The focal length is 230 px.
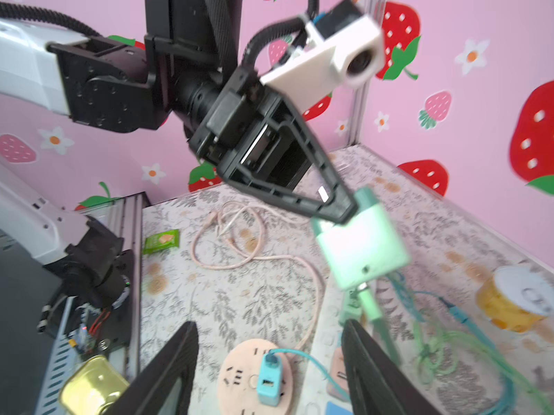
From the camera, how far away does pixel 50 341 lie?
0.380 m

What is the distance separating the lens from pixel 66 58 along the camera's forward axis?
0.550 ft

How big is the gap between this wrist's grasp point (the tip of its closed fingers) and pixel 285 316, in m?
0.331

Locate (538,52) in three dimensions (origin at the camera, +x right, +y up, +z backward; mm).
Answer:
(448, 249, -407)

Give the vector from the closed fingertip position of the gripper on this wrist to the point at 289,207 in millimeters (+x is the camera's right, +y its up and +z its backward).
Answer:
(12, 49, -49)

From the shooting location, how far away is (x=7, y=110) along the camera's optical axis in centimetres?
45.7

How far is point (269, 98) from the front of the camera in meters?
0.150

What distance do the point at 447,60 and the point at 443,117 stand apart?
11.6 centimetres

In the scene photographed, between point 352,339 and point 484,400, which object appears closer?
point 352,339

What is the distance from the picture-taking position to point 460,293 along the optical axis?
1.380 feet

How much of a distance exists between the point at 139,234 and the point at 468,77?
81.0 centimetres

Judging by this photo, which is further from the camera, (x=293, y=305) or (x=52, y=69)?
(x=293, y=305)

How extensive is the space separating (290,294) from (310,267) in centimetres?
6.6

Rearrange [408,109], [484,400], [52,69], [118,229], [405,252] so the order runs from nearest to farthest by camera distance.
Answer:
[405,252] < [52,69] < [484,400] < [118,229] < [408,109]

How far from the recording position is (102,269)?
354mm

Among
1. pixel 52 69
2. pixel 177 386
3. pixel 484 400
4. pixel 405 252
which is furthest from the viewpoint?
pixel 484 400

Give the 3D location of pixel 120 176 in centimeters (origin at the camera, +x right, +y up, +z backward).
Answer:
(-42.8, 7.8, -62.1)

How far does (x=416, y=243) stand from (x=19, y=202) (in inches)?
25.77

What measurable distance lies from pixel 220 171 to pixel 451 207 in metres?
0.629

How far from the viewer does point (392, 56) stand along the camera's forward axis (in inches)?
25.45

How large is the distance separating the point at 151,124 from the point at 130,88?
29mm

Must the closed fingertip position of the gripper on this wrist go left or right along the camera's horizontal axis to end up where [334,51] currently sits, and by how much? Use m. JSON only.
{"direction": "right", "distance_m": 0.043}

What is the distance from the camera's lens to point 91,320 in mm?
392

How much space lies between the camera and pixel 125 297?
0.426 meters

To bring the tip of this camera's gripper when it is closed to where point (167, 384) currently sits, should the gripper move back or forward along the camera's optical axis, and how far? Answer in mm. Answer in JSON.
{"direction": "back", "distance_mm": 27}

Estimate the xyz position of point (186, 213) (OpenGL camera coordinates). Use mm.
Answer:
(-236, -15, -598)
